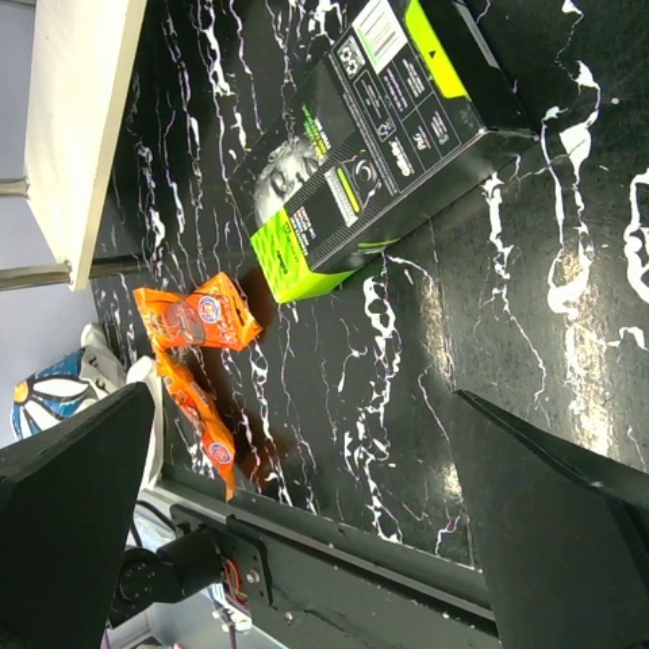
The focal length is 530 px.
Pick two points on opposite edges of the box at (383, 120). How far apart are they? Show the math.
Real span ≈ 18.2 cm
Edges: (245, 221), (486, 47)
Span in the image = √((486 − 245)² + (221 − 47)²) = 297 px
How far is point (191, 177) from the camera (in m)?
0.516
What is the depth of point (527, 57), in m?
0.265
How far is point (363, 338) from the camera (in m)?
0.387
